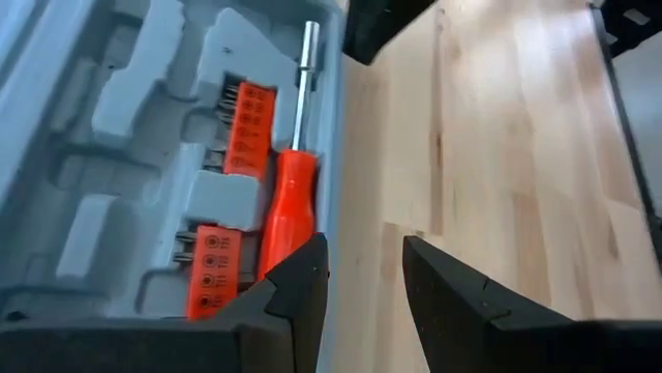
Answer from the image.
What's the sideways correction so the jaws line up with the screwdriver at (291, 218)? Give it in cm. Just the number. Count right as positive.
-2.9
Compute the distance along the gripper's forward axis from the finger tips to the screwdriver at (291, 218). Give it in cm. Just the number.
3.4
